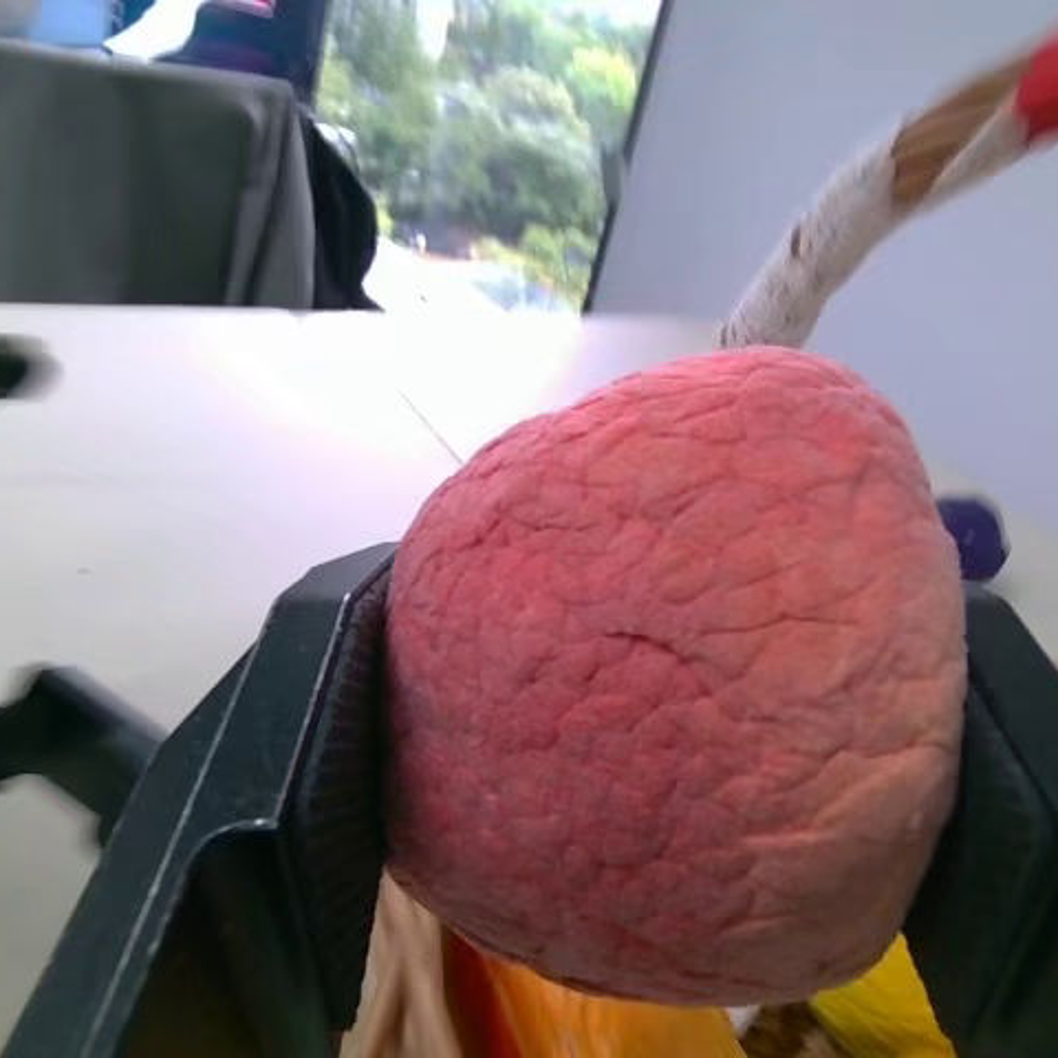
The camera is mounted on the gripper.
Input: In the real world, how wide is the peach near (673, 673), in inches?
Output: ~1.8in
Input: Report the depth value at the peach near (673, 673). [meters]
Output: ~0.064m
